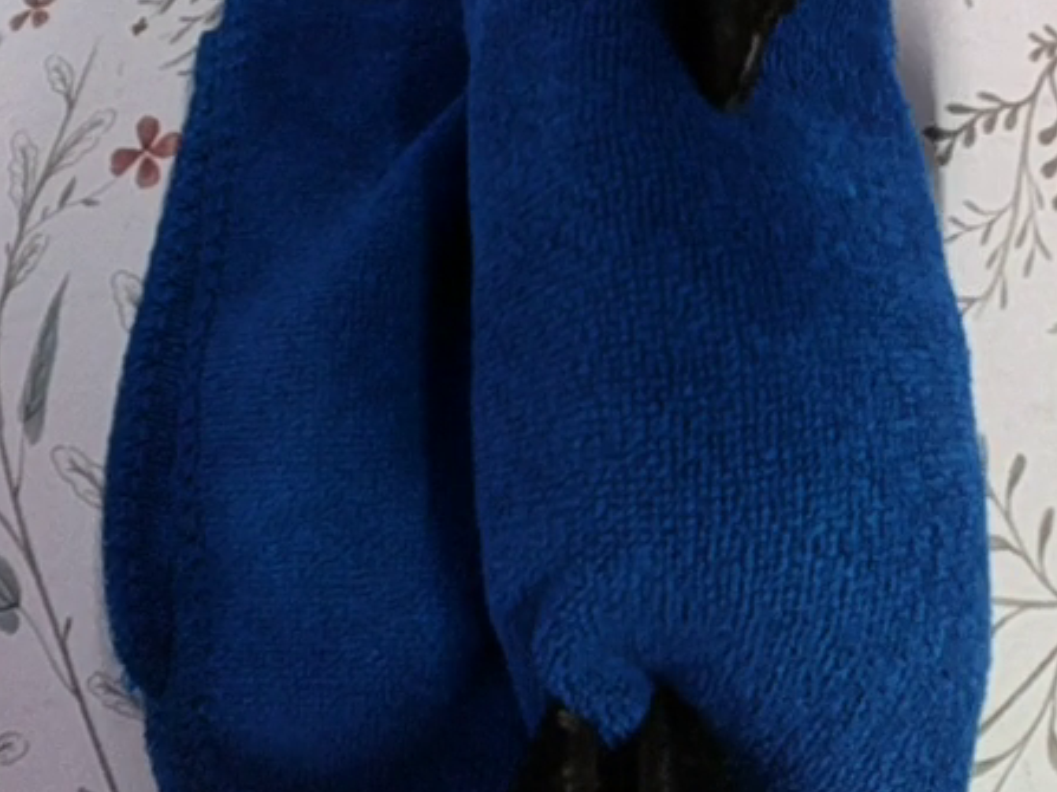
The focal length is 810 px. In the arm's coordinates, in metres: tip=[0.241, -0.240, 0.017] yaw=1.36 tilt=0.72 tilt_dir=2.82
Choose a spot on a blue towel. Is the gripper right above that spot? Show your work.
Blue towel: at (545, 379)
Where the gripper would land: (606, 694)
Error right in the image ≈ -0.010 m
Error up in the image ≈ 0.041 m
Image right, in the arm's axes = (cos(yaw), sin(yaw)) = (cos(1.36), sin(1.36)) = (0.209, 0.978)
Image up, in the arm's axes = (-sin(yaw), cos(yaw)) = (-0.978, 0.209)
Move = error right · image right + error up · image up = -0.010 · (0.209, 0.978) + 0.041 · (-0.978, 0.209) = (-0.042, -0.001) m
Goal = tip + move = (0.241, -0.240) + (-0.042, -0.001) = (0.199, -0.241) m
Length of the move = √((-0.042)² + (-0.001)²) = 0.042 m
Lined up (within 0.02 m)? 0.042 ≥ 0.02, so no
